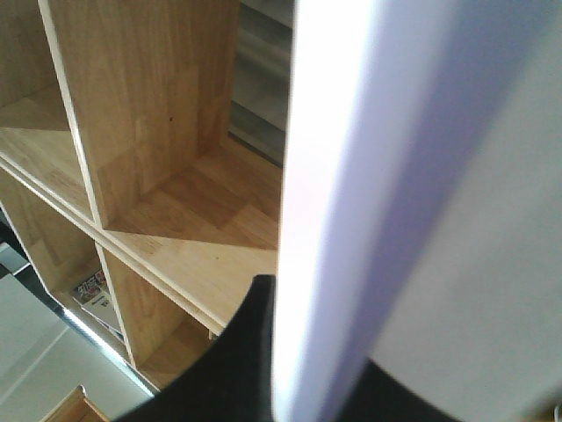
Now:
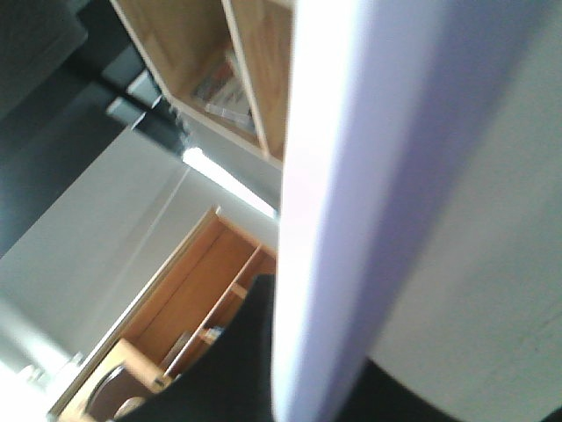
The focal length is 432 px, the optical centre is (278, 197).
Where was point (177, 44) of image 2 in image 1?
[66, 247]
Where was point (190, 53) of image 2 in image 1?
[78, 253]
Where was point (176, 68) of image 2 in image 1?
[60, 266]
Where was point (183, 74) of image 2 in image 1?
[66, 271]
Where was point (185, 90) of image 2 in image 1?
[65, 287]
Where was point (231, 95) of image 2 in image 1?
[110, 299]
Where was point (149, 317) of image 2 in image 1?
out of view
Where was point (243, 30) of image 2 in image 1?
[117, 278]
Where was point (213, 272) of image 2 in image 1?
out of view
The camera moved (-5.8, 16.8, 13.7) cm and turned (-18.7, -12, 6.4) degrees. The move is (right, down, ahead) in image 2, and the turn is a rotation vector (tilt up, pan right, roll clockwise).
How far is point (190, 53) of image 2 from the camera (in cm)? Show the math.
In image 1: (78, 253)
Lens distortion: small
With the camera's turn undone = (78, 253) rotated by (18.7, 12, -6.4) degrees = (179, 127)
Shift in y = 127 − 53 = 74 px
Pixels from centre = 127 − 197 = -70 px
Depth = (focal length × move down − pixels from centre × move ahead) / shift = (432 × 16.8 − (-70) × 13.7) / 74 = (7257.6 − (-959)) / 74 = 8216.6 / 74 = 111.0 cm
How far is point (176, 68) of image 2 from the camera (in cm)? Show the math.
In image 1: (60, 266)
Lens distortion: small
With the camera's turn undone = (60, 266) rotated by (18.7, 12, -6.4) degrees = (166, 141)
Shift in y = 141 − 68 = 73 px
Pixels from centre = 141 − 197 = -56 px
Depth = (focal length × move down − pixels from centre × move ahead) / shift = (432 × 16.8 − (-56) × 13.7) / 73 = (7257.6 − (-767.2)) / 73 = 8024.8 / 73 = 109.9 cm
